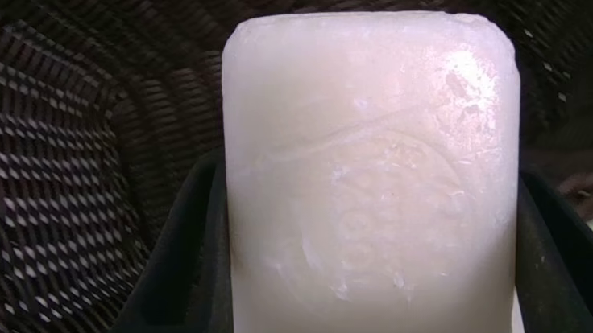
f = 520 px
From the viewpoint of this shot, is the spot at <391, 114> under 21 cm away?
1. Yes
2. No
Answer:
1. Yes
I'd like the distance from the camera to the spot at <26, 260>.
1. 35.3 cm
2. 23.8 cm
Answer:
2. 23.8 cm
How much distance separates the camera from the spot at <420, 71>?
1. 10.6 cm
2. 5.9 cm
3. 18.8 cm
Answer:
1. 10.6 cm
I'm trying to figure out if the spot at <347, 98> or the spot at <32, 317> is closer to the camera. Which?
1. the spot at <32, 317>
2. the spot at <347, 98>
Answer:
2. the spot at <347, 98>
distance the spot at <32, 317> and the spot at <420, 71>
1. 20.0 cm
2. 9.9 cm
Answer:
1. 20.0 cm
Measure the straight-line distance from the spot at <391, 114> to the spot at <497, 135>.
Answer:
2.3 cm
